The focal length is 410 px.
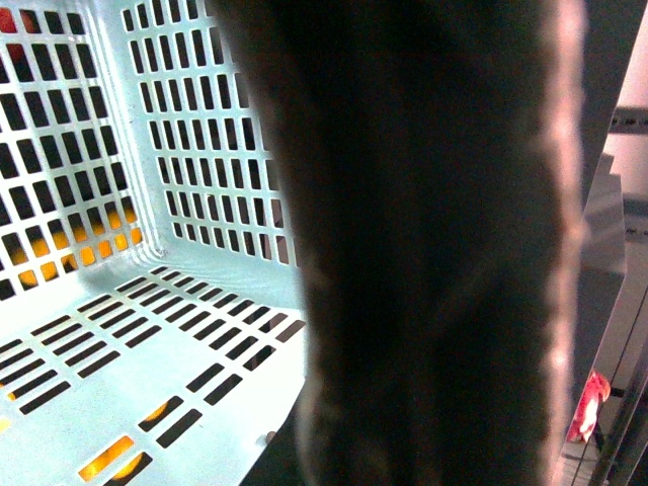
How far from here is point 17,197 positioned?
0.261 metres

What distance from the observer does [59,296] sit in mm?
294

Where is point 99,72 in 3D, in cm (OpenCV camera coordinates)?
(-16.0, -12.6, 28.6)

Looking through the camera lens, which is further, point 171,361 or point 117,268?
point 117,268

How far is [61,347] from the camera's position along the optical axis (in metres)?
0.254

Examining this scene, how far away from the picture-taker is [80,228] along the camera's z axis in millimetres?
298

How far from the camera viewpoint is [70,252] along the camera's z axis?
0.296 m

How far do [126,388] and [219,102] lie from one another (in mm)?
185

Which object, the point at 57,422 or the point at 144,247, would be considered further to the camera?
the point at 144,247

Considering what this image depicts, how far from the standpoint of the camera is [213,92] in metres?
0.269

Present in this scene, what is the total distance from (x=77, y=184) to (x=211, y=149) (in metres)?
0.101

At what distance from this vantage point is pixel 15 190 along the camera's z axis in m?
0.259

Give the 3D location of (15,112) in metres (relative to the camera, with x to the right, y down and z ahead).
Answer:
(-0.193, -0.085, 0.251)

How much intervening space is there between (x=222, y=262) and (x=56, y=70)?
171 mm

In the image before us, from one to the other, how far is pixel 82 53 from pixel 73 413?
0.236m

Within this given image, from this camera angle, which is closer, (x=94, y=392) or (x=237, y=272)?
(x=94, y=392)

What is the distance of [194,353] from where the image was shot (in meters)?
0.242

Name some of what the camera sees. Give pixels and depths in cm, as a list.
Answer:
- basket (204, 152): 29.2 cm
